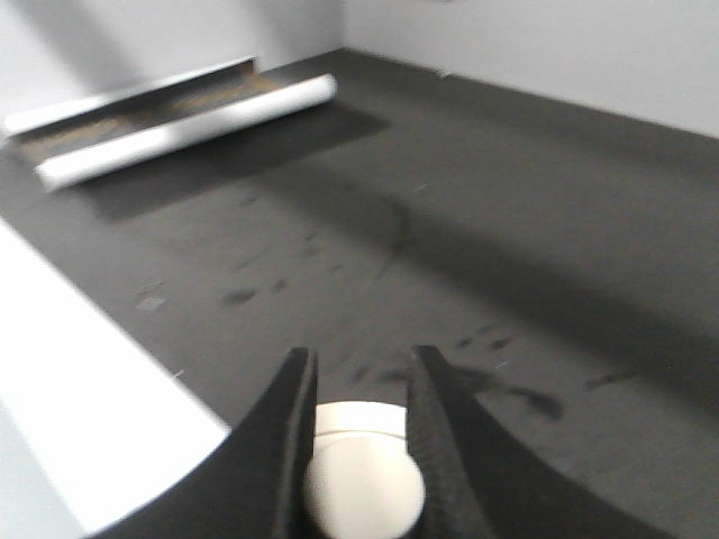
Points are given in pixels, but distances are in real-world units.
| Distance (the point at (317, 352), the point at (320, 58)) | 831 millimeters. |
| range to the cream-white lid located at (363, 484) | 86 millimeters. |
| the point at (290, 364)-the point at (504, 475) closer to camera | The point at (504, 475). |
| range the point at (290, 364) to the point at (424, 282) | 405 millimeters. |
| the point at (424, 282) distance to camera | 509 millimeters. |
